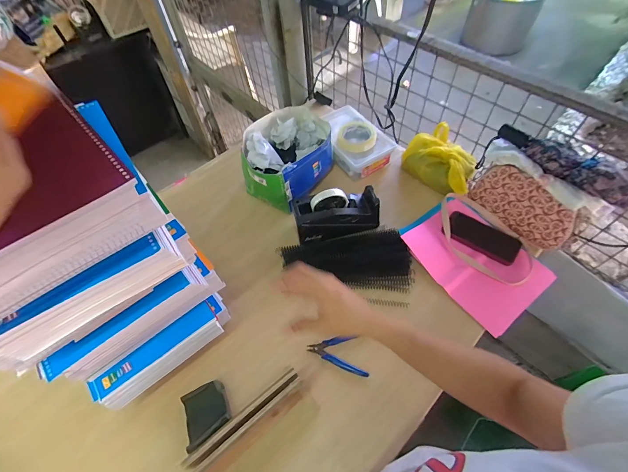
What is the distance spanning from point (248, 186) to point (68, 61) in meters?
1.710

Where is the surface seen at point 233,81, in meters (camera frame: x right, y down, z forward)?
(-0.394, -0.755, 1.541)

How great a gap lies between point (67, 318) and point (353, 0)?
0.917 metres

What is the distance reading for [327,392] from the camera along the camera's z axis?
1.939ft

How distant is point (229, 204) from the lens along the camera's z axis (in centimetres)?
89.2

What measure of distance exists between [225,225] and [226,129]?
157.3 centimetres

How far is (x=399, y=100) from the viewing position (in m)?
0.904

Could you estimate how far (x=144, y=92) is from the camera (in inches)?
87.04

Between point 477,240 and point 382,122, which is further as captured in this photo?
point 382,122

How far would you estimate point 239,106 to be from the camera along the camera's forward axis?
5.272 ft

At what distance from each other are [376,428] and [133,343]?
0.446 metres

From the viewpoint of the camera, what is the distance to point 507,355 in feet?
3.958

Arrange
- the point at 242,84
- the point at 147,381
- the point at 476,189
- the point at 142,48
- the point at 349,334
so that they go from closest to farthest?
the point at 349,334 < the point at 147,381 < the point at 476,189 < the point at 242,84 < the point at 142,48

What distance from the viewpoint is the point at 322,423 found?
0.573m

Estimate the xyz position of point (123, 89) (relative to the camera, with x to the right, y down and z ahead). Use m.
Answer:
(-1.249, -0.961, 2.082)

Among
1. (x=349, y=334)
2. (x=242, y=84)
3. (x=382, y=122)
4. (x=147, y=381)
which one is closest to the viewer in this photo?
(x=349, y=334)

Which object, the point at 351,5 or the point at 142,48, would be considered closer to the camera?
the point at 351,5

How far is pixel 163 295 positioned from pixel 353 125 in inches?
27.44

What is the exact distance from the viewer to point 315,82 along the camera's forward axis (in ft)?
3.687

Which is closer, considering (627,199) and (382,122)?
(627,199)

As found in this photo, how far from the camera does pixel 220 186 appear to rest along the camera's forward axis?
0.901m

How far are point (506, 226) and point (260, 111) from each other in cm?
115.8

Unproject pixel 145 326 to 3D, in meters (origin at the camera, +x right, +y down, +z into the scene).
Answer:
(-0.275, 0.147, 0.519)
